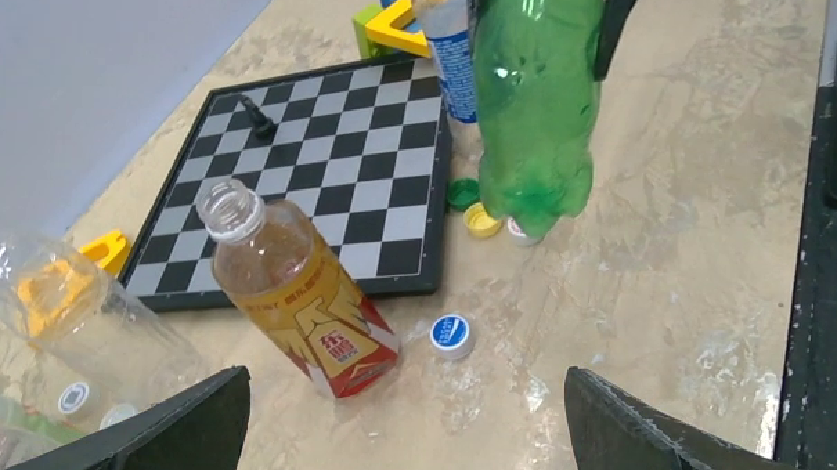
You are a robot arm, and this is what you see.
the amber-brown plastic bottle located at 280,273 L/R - Left
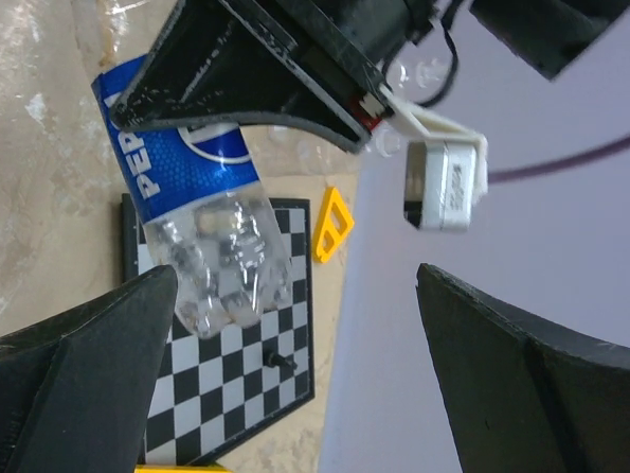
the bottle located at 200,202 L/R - Left
